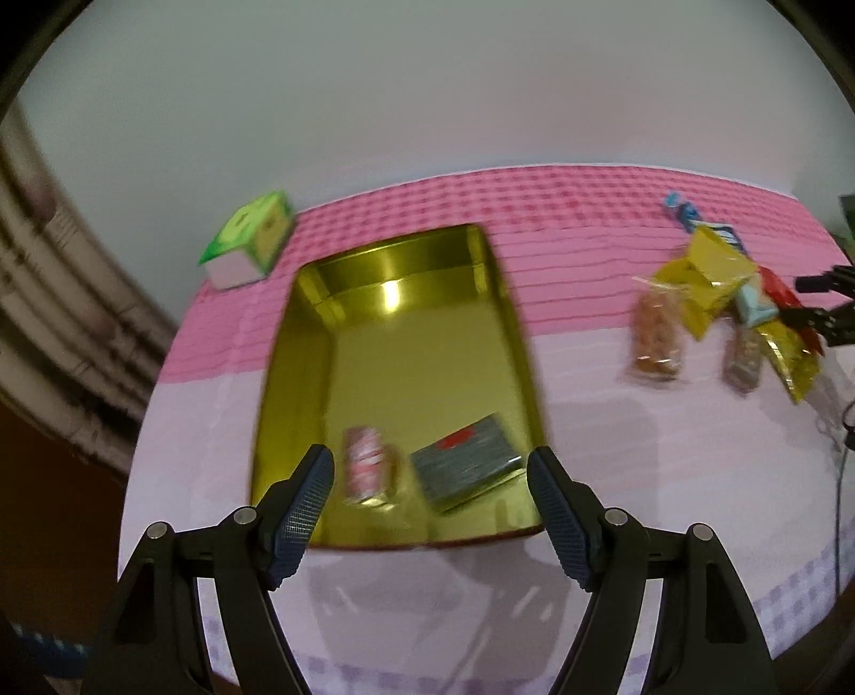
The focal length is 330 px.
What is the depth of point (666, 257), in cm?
26.0
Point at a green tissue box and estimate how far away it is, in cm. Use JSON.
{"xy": [249, 241], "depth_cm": 33.9}
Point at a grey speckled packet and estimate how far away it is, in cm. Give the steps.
Location: (465, 465)
Opposite edges: (419, 490), (511, 443)
Size in the image = sqrt((511 - 419)**2 + (490 - 443)**2) = 103 px
Real size ~ 5.8 cm
Depth = focal length * real size / size in the image = 330 * 5.8 / 103 = 18.6 cm
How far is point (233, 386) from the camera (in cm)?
28.7
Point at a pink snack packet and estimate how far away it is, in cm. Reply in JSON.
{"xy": [366, 471], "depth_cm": 18.3}
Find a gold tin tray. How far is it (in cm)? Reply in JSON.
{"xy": [428, 332], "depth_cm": 26.7}
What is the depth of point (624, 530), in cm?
6.3
